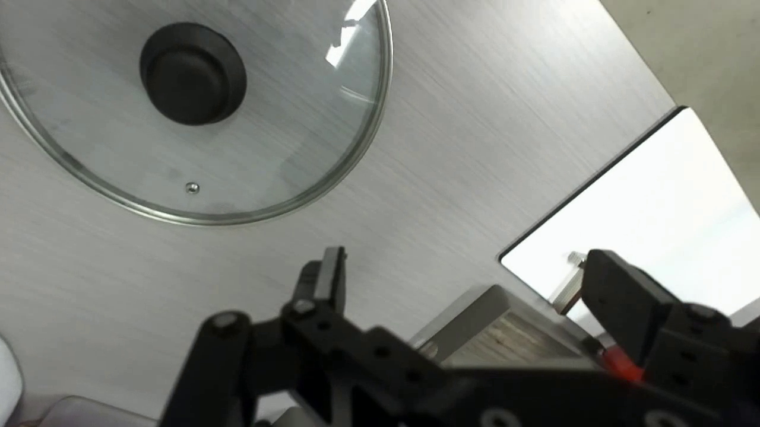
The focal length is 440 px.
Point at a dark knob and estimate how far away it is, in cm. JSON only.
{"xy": [191, 63], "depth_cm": 23.4}
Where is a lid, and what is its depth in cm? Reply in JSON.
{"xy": [199, 101], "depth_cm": 24.2}
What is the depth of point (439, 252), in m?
0.401
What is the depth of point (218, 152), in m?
0.319
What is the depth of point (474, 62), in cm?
30.9
